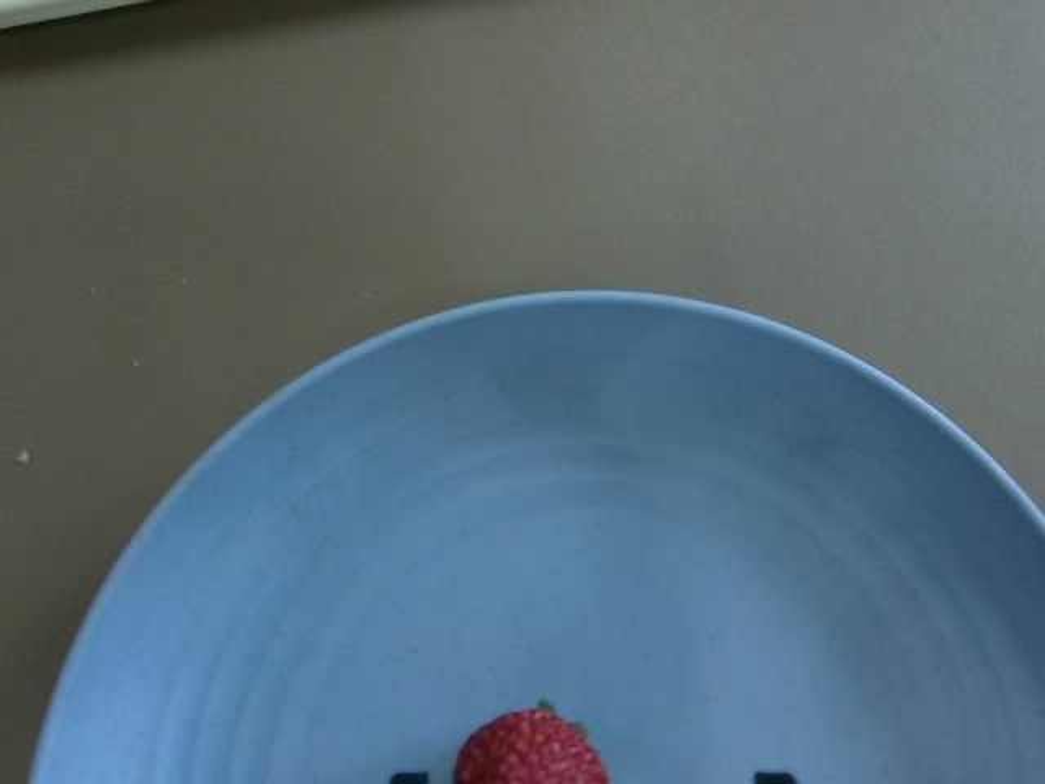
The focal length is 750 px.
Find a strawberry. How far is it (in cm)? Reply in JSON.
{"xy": [528, 747], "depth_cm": 16.6}
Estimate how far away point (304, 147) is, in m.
0.205
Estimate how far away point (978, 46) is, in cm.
21.0
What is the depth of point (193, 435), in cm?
19.0
